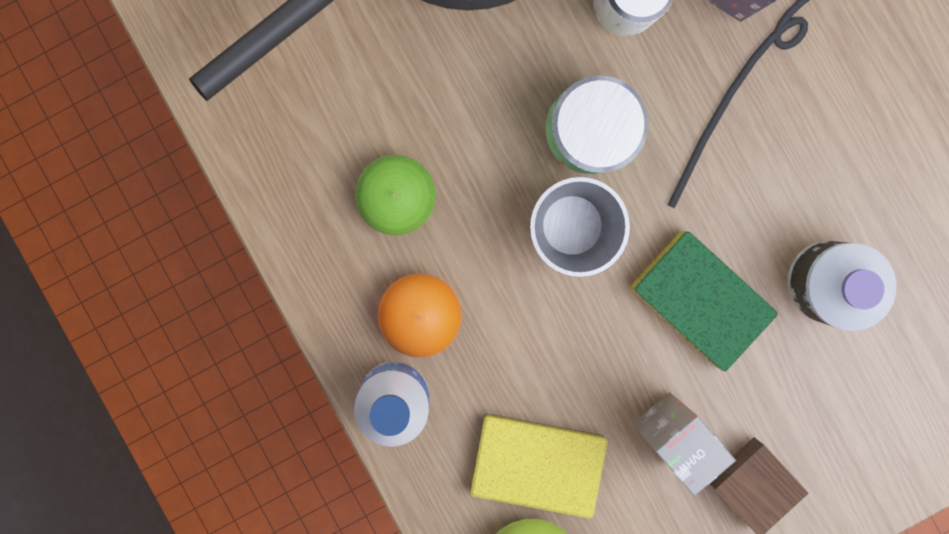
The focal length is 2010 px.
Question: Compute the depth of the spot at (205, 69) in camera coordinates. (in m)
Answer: around 1.50 meters

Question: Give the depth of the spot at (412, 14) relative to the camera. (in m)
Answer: around 1.64 meters

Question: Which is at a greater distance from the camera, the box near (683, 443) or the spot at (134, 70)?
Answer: the spot at (134, 70)

